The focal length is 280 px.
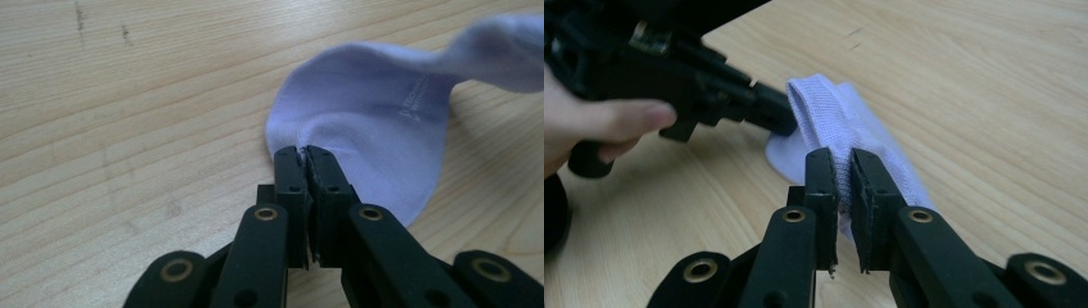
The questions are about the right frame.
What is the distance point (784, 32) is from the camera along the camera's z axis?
0.314 metres

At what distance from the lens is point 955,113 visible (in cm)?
20.3

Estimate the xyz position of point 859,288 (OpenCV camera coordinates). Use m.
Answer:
(0.022, 0.068, 0.141)

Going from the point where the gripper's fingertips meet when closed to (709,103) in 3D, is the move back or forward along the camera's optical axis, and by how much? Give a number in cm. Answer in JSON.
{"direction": "forward", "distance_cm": 4.3}

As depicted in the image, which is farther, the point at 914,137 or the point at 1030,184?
the point at 914,137

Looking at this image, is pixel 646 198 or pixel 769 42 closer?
pixel 646 198

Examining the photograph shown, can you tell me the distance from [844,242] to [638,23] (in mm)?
157

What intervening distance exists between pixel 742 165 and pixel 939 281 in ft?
0.566

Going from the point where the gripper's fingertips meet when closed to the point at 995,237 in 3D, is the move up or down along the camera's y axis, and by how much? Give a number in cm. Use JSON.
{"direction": "down", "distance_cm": 3.7}

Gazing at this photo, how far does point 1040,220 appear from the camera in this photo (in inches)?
5.84

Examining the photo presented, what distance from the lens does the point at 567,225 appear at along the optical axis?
0.637 feet

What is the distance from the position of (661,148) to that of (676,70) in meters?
0.110

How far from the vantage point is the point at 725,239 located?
16.9cm

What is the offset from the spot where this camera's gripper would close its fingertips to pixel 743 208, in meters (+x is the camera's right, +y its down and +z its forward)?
(-0.055, 0.029, 0.068)

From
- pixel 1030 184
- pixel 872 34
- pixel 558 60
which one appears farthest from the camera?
pixel 872 34

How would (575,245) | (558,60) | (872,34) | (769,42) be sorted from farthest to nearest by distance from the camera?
(769,42) > (872,34) > (575,245) > (558,60)

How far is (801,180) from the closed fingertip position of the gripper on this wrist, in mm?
72

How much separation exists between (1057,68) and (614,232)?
34.5 centimetres

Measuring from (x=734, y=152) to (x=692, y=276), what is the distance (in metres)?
0.165

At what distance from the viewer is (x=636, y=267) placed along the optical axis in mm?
167

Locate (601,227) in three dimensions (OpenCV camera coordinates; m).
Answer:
(-0.146, 0.050, 0.188)

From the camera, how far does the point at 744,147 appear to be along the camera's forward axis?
0.702 feet

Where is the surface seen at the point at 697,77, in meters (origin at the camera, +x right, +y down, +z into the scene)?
(-0.064, -0.041, 0.150)

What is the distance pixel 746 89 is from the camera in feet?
0.595

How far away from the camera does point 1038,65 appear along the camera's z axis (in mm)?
220

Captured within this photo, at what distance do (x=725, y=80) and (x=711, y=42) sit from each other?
17.7 cm
